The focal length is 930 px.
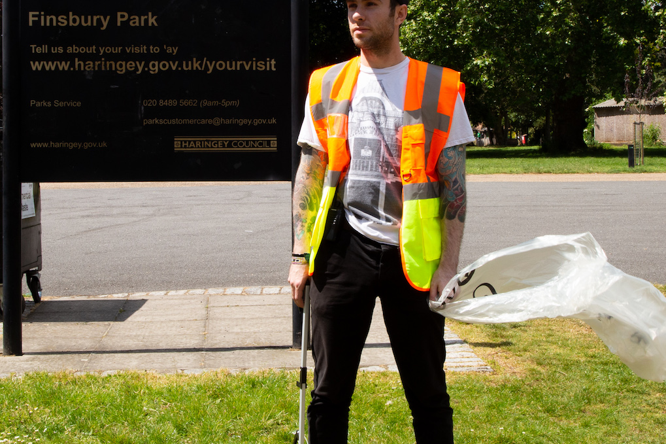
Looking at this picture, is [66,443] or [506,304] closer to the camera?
[506,304]

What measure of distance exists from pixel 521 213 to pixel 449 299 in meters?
11.5

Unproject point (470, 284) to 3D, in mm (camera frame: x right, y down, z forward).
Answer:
(468, 211, 3184)

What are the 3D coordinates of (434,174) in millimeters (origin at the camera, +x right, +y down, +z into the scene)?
(352, -165, 3227)

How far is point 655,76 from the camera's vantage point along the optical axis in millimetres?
43464

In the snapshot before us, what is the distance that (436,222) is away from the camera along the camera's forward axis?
320 cm

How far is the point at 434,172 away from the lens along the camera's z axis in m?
3.22

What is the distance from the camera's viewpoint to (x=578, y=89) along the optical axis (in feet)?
115

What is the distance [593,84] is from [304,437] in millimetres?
35542

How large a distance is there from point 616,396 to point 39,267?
15.1 ft

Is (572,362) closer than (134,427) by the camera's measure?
No

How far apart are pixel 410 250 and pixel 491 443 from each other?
4.98 ft

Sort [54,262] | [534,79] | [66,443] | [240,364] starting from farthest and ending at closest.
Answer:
[534,79]
[54,262]
[240,364]
[66,443]

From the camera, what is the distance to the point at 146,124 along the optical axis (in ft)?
19.8

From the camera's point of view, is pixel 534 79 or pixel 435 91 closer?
pixel 435 91

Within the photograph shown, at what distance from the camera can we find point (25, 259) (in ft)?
23.5

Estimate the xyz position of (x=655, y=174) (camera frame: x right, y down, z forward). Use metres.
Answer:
(8.34, -1.24, 24.10)

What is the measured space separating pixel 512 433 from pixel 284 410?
1.12m

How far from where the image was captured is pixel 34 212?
727 centimetres

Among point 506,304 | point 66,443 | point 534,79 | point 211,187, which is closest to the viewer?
point 506,304

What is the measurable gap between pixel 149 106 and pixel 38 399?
6.75 ft

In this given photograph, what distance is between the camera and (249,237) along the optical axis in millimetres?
11815

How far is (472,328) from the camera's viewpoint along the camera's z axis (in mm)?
6776
